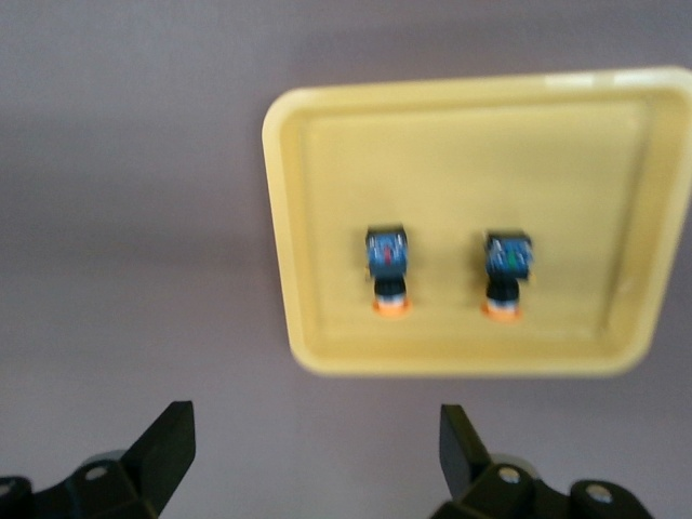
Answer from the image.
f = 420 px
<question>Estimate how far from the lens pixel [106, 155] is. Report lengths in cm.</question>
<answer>Somewhere near 37.2 cm.</answer>
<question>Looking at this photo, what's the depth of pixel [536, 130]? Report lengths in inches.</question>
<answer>Roughly 13.3 in from the viewpoint.</answer>
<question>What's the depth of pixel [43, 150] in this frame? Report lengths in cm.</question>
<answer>Looks like 37.6 cm.</answer>
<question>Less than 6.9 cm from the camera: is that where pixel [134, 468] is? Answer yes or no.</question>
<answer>no</answer>
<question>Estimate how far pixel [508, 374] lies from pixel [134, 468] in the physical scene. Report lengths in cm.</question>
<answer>Roughly 39.3 cm in a straight line.</answer>
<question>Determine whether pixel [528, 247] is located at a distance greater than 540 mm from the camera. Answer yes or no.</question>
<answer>no</answer>
